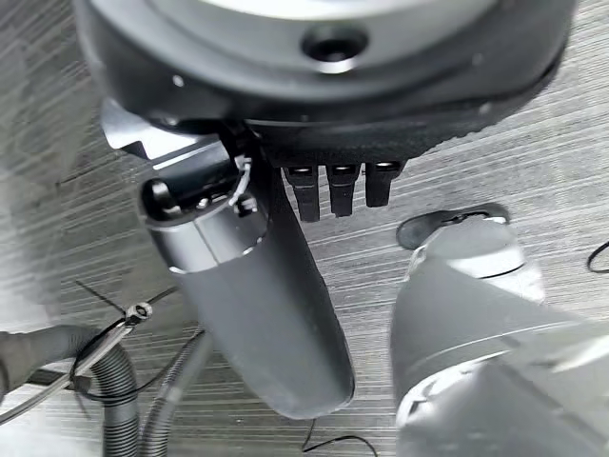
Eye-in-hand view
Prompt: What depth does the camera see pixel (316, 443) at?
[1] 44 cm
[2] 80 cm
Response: 2

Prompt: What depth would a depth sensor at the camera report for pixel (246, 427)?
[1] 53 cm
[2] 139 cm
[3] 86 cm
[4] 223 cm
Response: 3

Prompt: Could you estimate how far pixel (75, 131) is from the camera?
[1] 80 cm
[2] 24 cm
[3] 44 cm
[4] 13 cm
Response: 1

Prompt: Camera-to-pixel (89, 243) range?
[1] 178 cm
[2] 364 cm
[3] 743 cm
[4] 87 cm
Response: 4

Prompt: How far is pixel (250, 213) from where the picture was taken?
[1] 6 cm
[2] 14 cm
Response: 1

